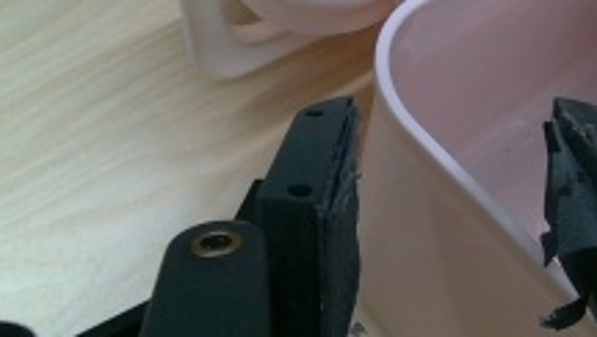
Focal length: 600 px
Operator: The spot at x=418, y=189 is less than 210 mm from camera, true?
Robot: Yep
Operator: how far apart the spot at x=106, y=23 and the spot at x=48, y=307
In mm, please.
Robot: 130
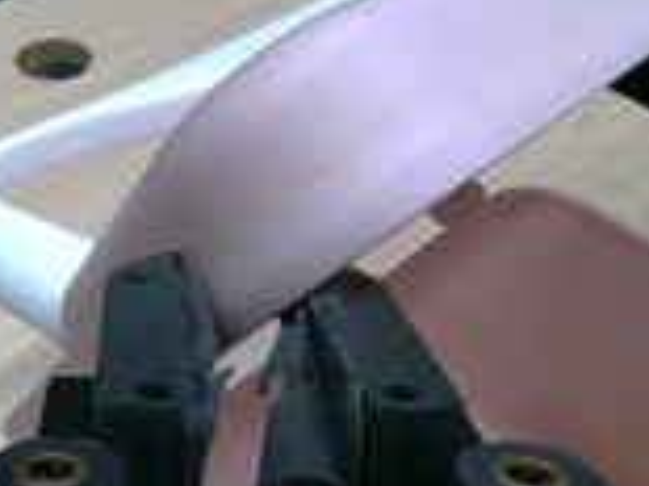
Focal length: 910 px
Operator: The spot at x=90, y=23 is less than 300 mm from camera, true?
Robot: Nope
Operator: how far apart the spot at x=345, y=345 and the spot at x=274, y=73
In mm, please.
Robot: 30
